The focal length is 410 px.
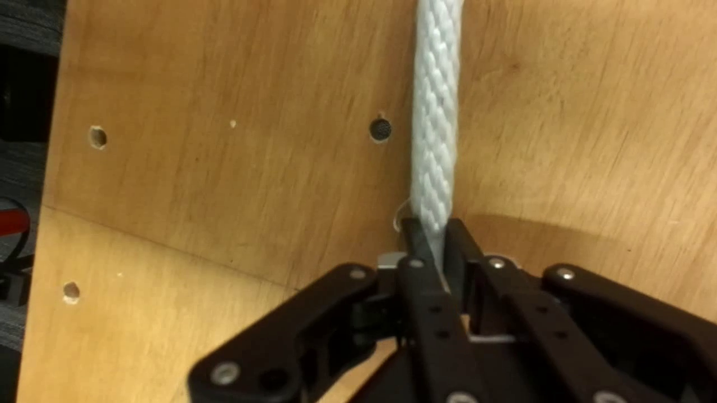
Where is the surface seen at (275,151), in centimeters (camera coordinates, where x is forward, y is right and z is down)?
(18.1, -3.7, -2.3)

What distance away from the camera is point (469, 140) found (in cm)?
16.6

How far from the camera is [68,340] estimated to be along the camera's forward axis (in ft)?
0.70

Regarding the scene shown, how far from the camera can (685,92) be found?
0.15 metres

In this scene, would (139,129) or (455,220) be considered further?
(139,129)

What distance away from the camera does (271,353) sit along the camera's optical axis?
0.292 ft

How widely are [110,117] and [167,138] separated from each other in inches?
1.19

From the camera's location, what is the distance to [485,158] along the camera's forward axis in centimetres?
16.6

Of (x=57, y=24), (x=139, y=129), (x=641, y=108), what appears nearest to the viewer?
(x=641, y=108)

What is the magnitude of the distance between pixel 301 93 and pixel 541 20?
0.10 m

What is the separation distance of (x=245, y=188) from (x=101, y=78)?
0.276 ft

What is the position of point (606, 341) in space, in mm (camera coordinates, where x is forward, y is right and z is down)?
(109, 66, 37)

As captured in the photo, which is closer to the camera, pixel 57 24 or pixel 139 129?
pixel 139 129

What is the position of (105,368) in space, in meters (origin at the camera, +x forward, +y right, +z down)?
(0.213, -0.132, 0.086)

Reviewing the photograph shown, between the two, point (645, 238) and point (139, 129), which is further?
point (139, 129)

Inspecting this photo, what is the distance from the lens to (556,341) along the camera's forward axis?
0.283ft

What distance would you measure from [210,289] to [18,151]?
1255 mm

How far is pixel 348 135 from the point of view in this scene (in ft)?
0.57

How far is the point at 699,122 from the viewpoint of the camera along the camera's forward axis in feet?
0.50

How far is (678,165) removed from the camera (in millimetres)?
155

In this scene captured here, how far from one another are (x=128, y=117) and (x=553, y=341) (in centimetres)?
19.3

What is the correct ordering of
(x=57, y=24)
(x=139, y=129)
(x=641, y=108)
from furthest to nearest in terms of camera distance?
(x=57, y=24) → (x=139, y=129) → (x=641, y=108)

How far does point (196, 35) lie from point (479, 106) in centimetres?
12.4
